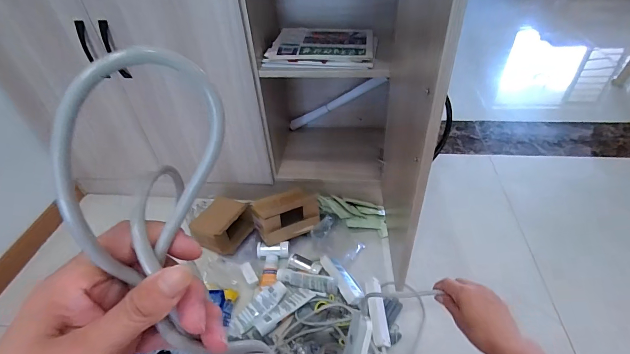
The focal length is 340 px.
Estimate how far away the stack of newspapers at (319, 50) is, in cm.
95.5
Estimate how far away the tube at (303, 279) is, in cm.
94.3
